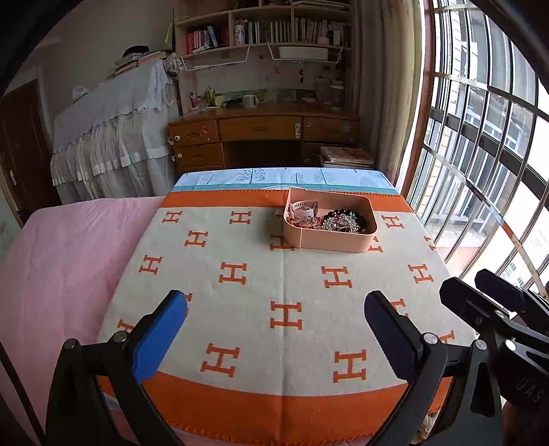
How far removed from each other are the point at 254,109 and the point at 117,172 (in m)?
1.076

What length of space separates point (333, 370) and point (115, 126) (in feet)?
5.588

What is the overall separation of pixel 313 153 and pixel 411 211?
33.85 inches

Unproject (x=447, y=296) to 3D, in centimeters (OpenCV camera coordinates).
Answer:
(10.9, 4.0, 9.4)

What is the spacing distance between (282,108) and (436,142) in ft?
3.036

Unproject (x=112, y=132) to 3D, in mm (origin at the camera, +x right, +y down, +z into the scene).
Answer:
(-1130, -704, 1034)

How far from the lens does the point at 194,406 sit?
0.610 ft

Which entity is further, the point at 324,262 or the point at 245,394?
the point at 324,262

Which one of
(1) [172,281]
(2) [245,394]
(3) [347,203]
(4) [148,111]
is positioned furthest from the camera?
(4) [148,111]

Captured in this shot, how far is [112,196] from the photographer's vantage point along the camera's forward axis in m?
1.281

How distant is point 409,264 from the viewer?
1.121 feet

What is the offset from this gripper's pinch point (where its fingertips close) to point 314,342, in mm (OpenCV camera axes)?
(56, 115, 125)

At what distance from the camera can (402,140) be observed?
0.666 metres

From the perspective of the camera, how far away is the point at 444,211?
121.2 cm

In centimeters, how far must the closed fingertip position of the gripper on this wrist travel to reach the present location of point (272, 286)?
20.3

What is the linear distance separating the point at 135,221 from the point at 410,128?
1.098m

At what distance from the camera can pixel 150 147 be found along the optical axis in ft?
3.673

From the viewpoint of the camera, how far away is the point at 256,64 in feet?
4.047

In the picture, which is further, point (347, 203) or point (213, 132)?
point (213, 132)

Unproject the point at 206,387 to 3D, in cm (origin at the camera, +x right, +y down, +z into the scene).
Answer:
(-8.6, 20.0, 20.8)

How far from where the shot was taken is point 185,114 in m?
1.272

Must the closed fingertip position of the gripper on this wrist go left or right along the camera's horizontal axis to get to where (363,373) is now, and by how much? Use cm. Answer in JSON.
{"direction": "right", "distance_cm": 11.9}

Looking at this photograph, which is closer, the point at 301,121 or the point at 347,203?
the point at 347,203

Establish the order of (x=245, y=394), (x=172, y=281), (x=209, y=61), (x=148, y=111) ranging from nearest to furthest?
(x=245, y=394) → (x=172, y=281) → (x=148, y=111) → (x=209, y=61)

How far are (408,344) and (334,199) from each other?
409mm

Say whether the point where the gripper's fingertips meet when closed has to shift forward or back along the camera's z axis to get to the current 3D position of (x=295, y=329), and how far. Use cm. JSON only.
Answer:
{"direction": "forward", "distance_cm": 14.2}

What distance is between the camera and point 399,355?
2.60 inches
